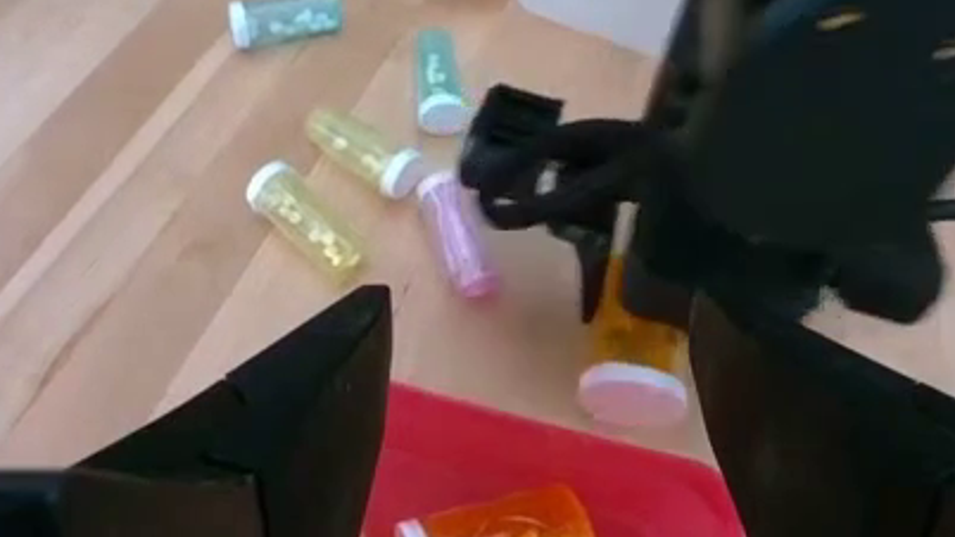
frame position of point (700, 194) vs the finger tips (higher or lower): Higher.
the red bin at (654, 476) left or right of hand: Right.
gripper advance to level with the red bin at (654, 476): 14 cm.
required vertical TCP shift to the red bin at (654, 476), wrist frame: Down: 14 cm.
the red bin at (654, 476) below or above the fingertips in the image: Below.
